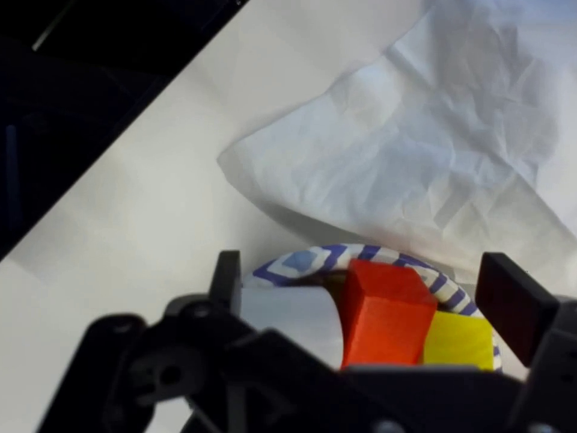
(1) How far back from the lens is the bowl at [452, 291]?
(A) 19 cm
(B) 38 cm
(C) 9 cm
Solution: (A) 19 cm
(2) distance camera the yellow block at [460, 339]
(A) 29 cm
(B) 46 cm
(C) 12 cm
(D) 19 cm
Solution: (D) 19 cm
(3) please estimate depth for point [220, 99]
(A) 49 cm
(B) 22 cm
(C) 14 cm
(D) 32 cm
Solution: (B) 22 cm
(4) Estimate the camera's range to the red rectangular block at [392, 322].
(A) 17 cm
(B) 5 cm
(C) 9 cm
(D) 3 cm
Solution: (A) 17 cm
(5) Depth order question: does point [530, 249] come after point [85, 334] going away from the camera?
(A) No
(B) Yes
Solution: (B) Yes
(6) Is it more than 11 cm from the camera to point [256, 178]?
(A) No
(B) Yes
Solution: (B) Yes
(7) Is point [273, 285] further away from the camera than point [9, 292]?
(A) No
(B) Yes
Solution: (A) No
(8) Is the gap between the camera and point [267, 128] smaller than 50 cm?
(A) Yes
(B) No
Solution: (A) Yes
